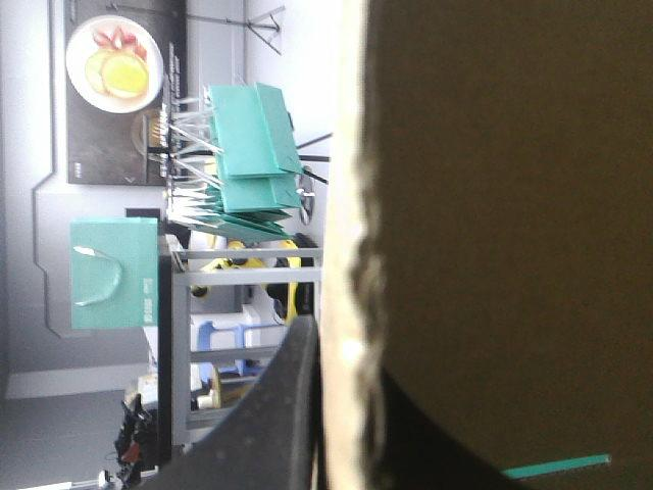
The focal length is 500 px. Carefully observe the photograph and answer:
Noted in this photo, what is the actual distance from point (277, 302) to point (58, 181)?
9.167 feet

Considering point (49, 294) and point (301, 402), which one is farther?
point (49, 294)

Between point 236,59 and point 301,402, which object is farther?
point 236,59

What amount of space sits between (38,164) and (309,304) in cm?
325.4

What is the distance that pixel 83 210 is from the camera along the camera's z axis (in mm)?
5109

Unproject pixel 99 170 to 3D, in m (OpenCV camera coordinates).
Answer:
(-2.201, -0.481, 5.010)

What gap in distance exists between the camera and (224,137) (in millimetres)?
2003

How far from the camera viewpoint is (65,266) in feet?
16.967

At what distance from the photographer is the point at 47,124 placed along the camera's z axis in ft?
15.902

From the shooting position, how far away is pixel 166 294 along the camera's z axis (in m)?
1.720

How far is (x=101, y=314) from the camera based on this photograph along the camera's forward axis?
203.7cm

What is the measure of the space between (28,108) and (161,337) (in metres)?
4.046

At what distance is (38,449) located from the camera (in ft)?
13.727

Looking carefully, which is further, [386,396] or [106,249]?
[106,249]

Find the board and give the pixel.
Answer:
(509, 204)

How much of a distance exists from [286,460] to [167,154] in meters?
2.188

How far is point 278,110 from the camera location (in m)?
2.174

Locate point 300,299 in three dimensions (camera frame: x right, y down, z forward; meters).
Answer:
(-0.151, 0.541, 3.409)
